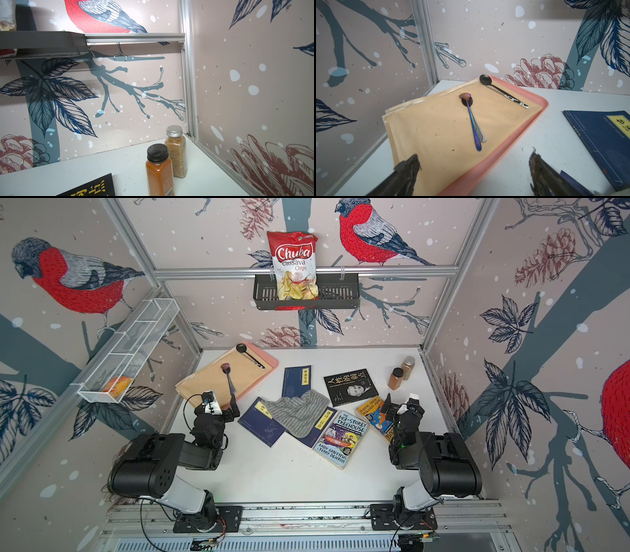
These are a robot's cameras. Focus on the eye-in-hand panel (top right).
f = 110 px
Report the depth value at the pink tray @ (526,95). (Unit: metres)
Answer:
~0.373 meters.
how far sideways is the pink tray @ (526,95) from the tool tip
(Unit: metres)
Answer:
0.182 meters to the right.
